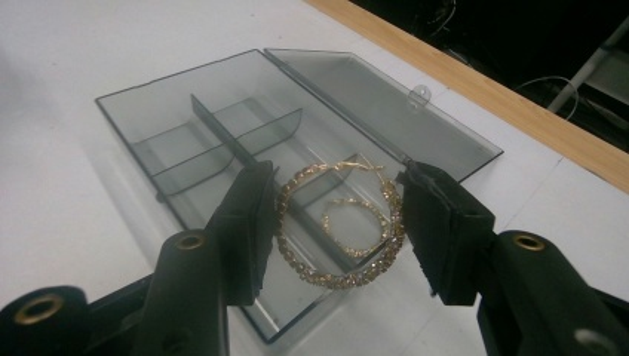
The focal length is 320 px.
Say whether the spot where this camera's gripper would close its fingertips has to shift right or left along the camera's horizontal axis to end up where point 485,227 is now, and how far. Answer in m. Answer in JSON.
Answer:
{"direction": "right", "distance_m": 0.030}

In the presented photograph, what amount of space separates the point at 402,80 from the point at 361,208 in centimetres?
17.6

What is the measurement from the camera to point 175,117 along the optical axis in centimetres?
25.7

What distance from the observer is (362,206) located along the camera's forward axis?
22.0cm

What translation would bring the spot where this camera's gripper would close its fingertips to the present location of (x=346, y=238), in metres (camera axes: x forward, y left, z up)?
(0.091, -0.012, -0.031)

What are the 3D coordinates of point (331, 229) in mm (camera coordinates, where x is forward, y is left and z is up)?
(206, -11, -33)

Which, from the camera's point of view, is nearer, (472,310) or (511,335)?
(511,335)

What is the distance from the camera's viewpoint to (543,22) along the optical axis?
1.263m

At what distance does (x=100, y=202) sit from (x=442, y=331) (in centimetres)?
21.9

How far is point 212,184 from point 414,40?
35.0 cm

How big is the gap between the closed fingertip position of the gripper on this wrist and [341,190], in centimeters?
11.4

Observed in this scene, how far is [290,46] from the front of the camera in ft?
1.149

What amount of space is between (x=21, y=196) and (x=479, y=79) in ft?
1.461

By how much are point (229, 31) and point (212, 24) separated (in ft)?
0.080

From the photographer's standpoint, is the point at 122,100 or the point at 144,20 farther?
the point at 144,20

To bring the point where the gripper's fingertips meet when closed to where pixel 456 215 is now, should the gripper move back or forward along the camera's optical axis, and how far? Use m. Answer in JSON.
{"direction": "back", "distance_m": 0.039}

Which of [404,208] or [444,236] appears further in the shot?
[404,208]

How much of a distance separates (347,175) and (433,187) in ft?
0.489

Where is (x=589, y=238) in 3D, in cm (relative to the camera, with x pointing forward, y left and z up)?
(22.8, -19.6, -4.3)

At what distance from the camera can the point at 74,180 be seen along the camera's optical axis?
8.35 inches

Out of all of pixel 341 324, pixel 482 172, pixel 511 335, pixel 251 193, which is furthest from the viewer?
pixel 482 172

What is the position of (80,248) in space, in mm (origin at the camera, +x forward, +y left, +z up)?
(183, 133, -40)

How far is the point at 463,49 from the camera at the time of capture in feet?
5.761

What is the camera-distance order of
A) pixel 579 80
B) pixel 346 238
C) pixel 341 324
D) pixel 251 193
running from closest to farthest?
pixel 251 193 → pixel 341 324 → pixel 346 238 → pixel 579 80

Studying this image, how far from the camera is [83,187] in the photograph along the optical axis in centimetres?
21.0

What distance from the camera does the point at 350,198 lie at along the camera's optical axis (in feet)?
0.732

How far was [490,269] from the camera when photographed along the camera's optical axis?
6.9 centimetres
